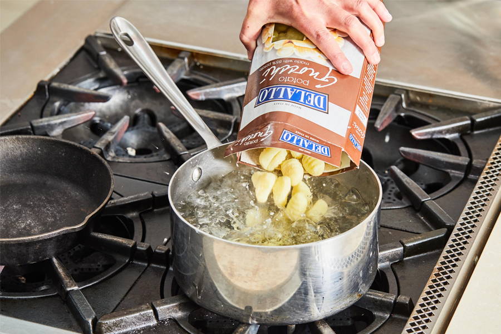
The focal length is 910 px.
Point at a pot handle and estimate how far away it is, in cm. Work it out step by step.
Pixel: (158, 75)
Edge pixels: (113, 18), (215, 146)
Span in the image = sqrt((215 - 113)^2 + (146 - 18)^2) = 164 px
True span ≈ 17.3 cm
Distance from the camera = focal length * true span / span in the image = 910 * 17.3 / 164 = 96.0 cm
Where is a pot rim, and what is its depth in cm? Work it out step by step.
Pixel: (271, 247)
Edge pixels: (171, 207), (373, 215)
Span in the image = sqrt((373 - 171)^2 + (215 - 207)^2) = 202 px
True span ≈ 18.7 cm
Distance from the camera = focal length * true span / span in the image = 910 * 18.7 / 202 = 84.2 cm
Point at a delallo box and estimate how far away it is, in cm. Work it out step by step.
Pixel: (304, 101)
Edge pixels: (251, 64), (362, 141)
Span in the image = sqrt((362 - 251)^2 + (141 - 64)^2) = 135 px
True span ≈ 13.0 cm
Distance from the camera = focal length * true span / span in the image = 910 * 13.0 / 135 = 87.6 cm
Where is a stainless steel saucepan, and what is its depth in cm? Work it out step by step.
Pixel: (253, 264)
Edge pixels: (110, 24), (330, 313)
Span in the image = sqrt((330 - 110)^2 + (313 - 24)^2) = 363 px
True span ≈ 33.4 cm
Distance from the camera = focal length * true span / span in the image = 910 * 33.4 / 363 = 83.7 cm
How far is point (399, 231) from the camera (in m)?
0.991
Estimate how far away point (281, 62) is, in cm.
90.2
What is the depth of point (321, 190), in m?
0.959
